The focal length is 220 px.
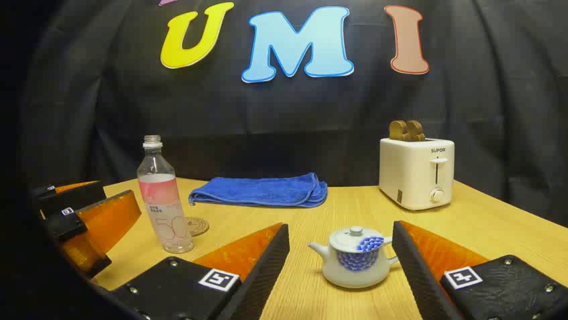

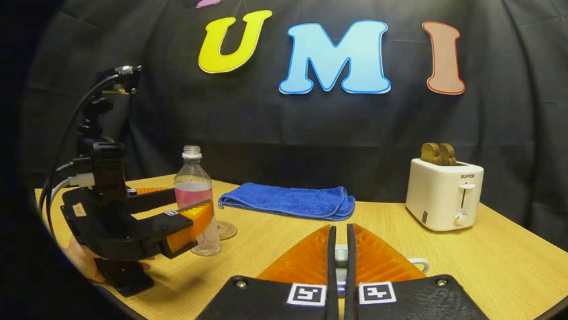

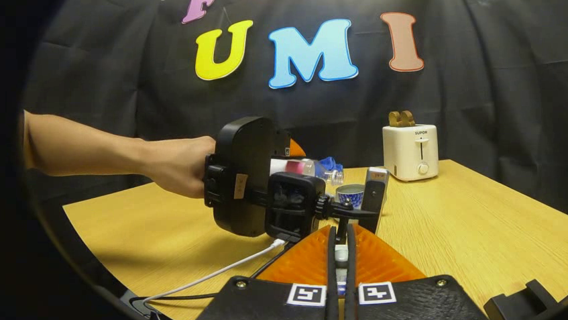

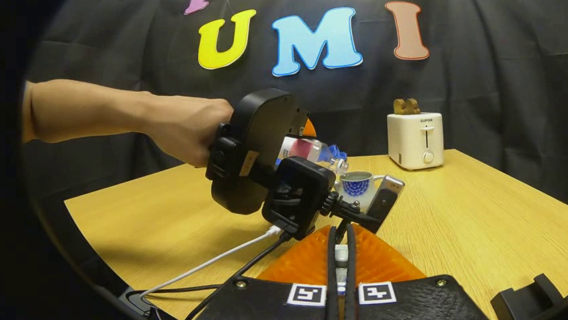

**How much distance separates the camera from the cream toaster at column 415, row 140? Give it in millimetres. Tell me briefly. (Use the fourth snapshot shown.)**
463 millimeters or so.

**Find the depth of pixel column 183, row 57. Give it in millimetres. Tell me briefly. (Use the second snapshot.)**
It's 748 millimeters away.

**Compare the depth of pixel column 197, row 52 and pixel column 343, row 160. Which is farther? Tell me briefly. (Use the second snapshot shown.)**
My answer is pixel column 197, row 52.

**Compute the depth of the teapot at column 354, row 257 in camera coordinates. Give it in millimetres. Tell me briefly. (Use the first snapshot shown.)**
Maybe 196 millimeters.

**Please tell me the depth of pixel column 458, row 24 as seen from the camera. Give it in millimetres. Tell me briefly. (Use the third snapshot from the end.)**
It's 436 millimeters away.

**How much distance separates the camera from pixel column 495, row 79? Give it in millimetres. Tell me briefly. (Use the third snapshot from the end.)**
The depth is 409 millimeters.

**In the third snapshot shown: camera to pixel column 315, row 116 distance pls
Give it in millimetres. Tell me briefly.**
I'd estimate 768 millimeters.

